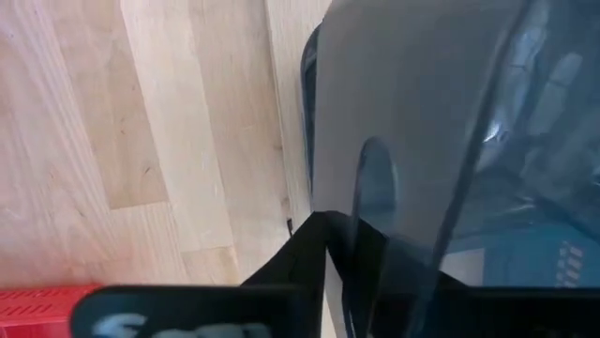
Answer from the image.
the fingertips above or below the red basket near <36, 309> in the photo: above
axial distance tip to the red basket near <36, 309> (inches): 3.1
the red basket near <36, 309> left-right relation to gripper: left
